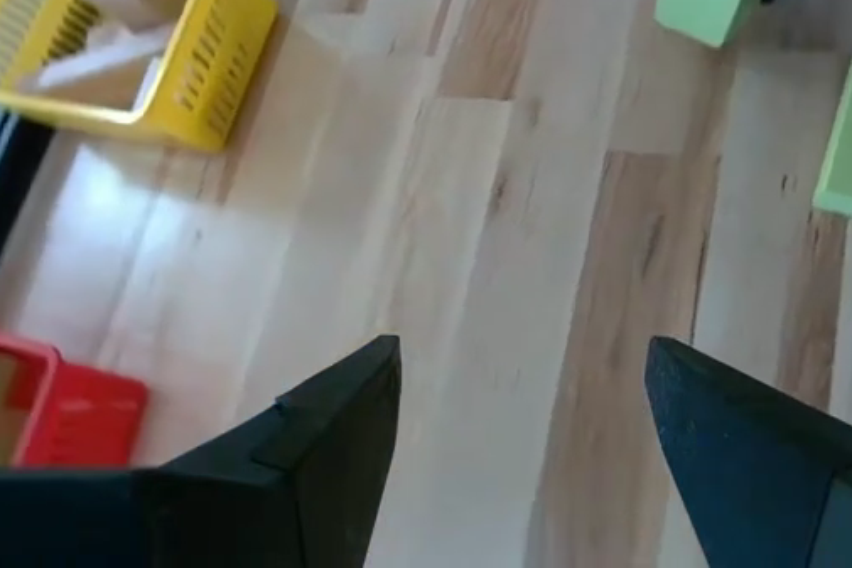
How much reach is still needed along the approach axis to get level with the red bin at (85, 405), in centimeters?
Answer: Approximately 8.8 cm
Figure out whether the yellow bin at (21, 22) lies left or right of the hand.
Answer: Left
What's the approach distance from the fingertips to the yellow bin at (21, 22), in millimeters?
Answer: Approximately 226 mm
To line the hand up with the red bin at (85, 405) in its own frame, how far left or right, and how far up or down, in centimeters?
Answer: 17.1 cm to the left and 7.0 cm down
